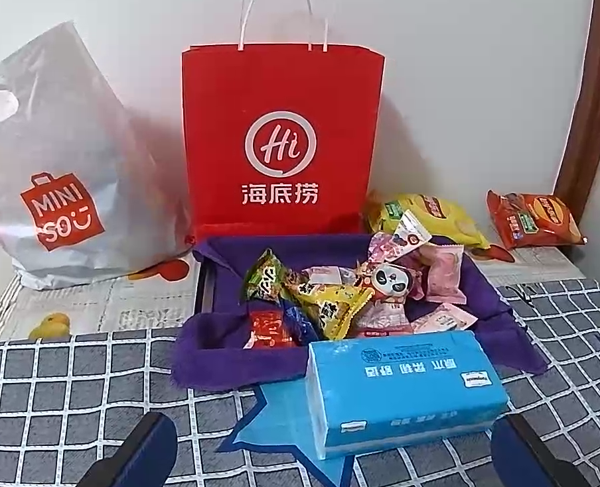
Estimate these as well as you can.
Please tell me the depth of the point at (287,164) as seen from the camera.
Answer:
Roughly 49.5 centimeters from the viewpoint.
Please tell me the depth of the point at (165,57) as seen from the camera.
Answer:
Roughly 51.8 centimeters from the viewpoint.
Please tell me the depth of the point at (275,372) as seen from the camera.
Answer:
Roughly 34.7 centimeters from the viewpoint.
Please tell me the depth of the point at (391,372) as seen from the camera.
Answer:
Roughly 30.1 centimeters from the viewpoint.
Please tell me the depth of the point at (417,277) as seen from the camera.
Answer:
Roughly 45.2 centimeters from the viewpoint.
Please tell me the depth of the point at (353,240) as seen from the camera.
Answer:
Roughly 53.4 centimeters from the viewpoint.
